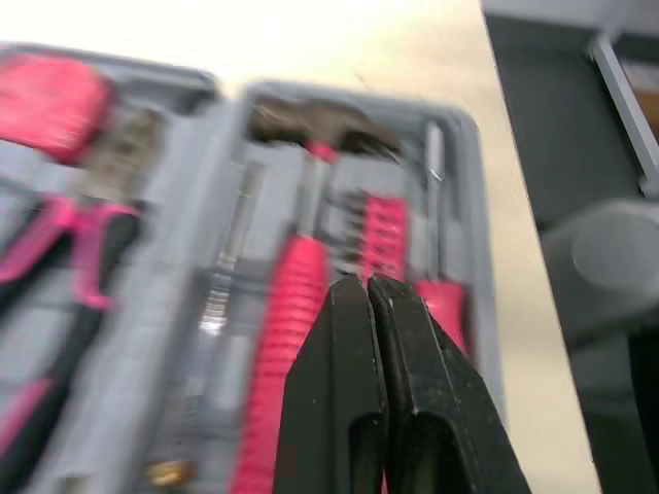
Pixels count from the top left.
1. What is the true 3D distance from the spot at 296,121 to the hammer at pixel 292,310? In cm, please. Just the number.
10
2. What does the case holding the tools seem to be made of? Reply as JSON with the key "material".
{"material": "plastic"}
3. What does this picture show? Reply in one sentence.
A dark gripper is held over an open grey tool case on a light tabletop, with pink and black hand tools set in its compartments.
4. What depth does the camera see the hammer at pixel 292,310 at? In cm, please. Just the number.
14
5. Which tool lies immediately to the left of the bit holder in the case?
the hammer
